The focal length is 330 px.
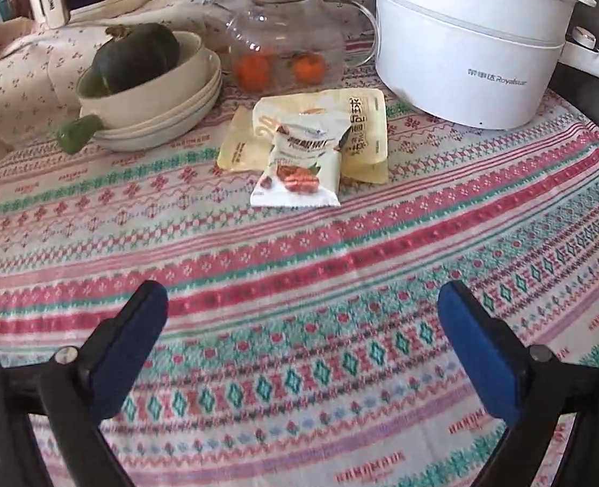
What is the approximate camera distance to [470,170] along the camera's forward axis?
271mm

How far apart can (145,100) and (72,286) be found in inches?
6.77

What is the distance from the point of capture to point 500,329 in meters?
0.081

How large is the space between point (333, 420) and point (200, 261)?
141 millimetres

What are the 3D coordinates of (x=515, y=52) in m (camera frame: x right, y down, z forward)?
(0.186, -0.154, 0.201)

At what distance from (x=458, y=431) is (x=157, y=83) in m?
0.348

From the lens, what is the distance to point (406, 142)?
294 mm

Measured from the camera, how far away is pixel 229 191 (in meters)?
0.271

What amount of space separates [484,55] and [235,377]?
309mm

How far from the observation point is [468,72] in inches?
9.25

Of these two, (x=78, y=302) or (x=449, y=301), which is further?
(x=78, y=302)

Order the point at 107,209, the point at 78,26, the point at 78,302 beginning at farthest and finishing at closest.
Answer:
the point at 78,26
the point at 107,209
the point at 78,302

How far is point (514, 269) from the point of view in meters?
0.216

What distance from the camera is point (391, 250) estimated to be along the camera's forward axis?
23.4cm

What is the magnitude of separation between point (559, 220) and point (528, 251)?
0.195 feet

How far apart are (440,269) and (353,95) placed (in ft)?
0.571

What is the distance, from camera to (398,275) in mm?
223

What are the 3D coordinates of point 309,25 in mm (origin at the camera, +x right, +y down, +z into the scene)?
(10, -222, 286)

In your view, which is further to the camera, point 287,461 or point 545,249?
point 545,249

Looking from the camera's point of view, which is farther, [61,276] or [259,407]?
[61,276]

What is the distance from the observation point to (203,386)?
185 mm

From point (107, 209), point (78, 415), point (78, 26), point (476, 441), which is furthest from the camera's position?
point (78, 26)

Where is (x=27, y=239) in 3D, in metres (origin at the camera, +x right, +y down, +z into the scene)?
(-0.264, 0.009, 0.243)
